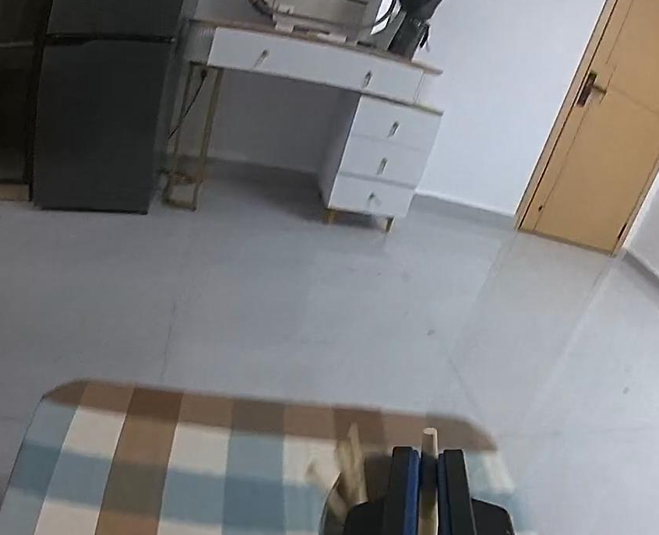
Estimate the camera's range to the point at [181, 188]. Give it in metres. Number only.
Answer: 1.98
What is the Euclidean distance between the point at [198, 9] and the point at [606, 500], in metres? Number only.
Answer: 2.28
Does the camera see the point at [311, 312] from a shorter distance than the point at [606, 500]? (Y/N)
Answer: N.
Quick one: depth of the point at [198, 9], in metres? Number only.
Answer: 1.81
